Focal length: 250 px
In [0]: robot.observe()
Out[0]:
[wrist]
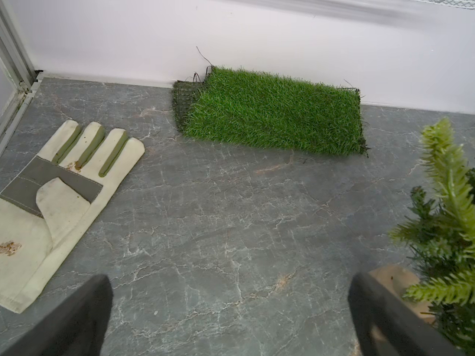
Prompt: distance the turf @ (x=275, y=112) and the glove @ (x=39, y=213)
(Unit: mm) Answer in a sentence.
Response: The distance is about 407 mm.

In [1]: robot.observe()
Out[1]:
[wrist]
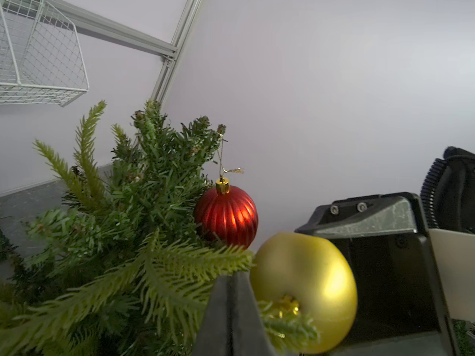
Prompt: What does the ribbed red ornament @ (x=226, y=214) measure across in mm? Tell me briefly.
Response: Close to 55 mm.

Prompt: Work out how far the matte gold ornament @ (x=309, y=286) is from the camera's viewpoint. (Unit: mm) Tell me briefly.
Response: Somewhere near 106 mm.

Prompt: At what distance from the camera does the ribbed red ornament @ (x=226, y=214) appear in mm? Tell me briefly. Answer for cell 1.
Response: 196 mm, roughly.

